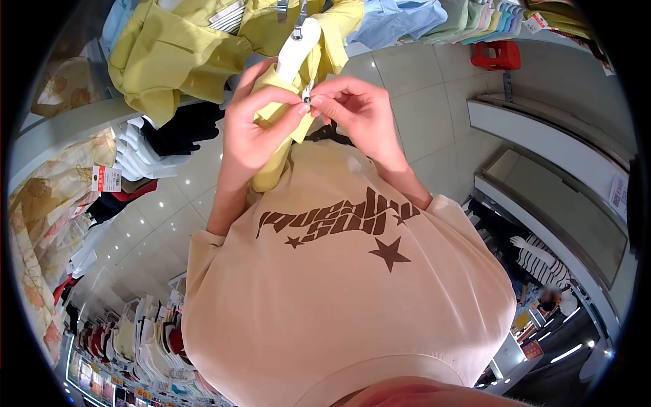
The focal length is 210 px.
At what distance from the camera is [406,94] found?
4.603ft

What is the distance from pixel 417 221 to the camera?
0.863 ft

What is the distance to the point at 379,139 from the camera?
0.24 m

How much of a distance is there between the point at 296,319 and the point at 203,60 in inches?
19.12

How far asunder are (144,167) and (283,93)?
69.3 centimetres

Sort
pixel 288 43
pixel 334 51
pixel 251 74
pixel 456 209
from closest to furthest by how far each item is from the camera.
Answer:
pixel 288 43 < pixel 251 74 < pixel 334 51 < pixel 456 209

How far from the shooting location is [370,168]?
14.00 inches

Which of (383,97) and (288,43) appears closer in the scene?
(288,43)

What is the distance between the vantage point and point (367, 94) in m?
0.22

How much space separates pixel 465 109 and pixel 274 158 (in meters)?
2.13

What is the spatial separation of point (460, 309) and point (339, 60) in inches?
14.15

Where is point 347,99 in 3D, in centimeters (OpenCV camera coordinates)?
(2.8, -14.7, 25.5)

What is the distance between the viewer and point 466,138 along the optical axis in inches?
68.05

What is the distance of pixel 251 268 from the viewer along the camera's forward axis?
0.721 ft

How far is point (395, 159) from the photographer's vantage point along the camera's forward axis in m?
0.27

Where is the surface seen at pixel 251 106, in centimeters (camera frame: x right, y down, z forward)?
(-8.1, -10.9, 19.4)

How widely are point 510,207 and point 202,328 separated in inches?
112.80

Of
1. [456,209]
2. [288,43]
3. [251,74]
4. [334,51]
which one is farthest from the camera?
[456,209]

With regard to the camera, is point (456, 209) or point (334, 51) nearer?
point (334, 51)

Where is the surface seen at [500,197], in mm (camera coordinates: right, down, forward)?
(2186, -120, 1930)

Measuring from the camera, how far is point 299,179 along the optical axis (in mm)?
320

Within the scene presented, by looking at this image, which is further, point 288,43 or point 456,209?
point 456,209

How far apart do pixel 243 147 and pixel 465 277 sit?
30.1 cm
